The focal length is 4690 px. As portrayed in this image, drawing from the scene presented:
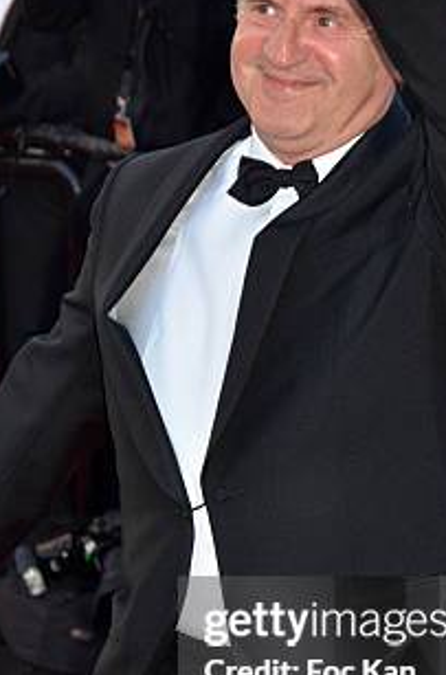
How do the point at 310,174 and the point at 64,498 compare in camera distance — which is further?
the point at 64,498

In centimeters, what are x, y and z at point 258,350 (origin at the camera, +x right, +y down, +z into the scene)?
(4, 1, 495)

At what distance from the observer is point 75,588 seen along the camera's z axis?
11341mm

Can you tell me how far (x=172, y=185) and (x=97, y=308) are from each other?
0.59 feet

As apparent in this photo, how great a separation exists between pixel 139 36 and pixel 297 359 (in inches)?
250

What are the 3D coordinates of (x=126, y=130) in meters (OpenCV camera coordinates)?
(-0.23, -0.50, 11.28)

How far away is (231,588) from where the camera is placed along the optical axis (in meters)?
4.90

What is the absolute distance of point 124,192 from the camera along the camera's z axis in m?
5.32

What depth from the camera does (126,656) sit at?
198 inches

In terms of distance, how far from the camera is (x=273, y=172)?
16.7 feet

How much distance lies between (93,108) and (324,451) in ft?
22.6

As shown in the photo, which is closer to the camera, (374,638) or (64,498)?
(374,638)

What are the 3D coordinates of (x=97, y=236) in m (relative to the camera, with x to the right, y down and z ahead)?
(-0.14, -0.11, 5.33)

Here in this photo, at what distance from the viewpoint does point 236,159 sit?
5.27 meters

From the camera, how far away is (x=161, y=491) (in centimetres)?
500

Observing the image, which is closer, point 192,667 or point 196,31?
point 192,667

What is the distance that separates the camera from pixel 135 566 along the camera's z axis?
5051 millimetres

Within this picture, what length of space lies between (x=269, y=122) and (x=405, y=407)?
0.37m

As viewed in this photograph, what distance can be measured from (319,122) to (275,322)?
227 mm

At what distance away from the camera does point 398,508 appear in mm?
4889

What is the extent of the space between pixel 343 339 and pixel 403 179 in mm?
202
